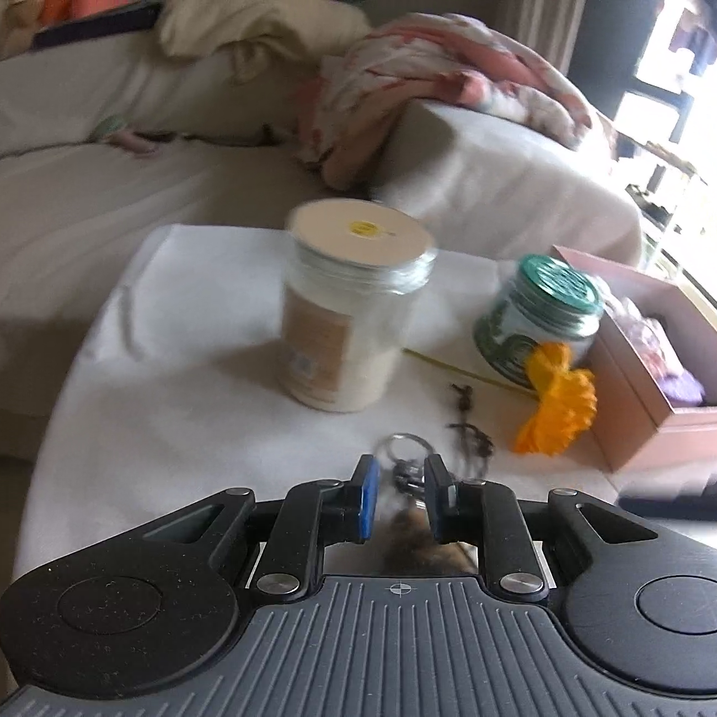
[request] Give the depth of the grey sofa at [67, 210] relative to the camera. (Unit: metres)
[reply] 0.432 metres
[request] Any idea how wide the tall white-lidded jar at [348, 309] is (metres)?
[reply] 0.066 metres
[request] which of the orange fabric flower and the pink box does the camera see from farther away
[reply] the pink box
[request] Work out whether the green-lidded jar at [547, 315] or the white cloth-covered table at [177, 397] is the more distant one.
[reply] the green-lidded jar
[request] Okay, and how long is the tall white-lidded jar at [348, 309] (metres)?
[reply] 0.120 metres
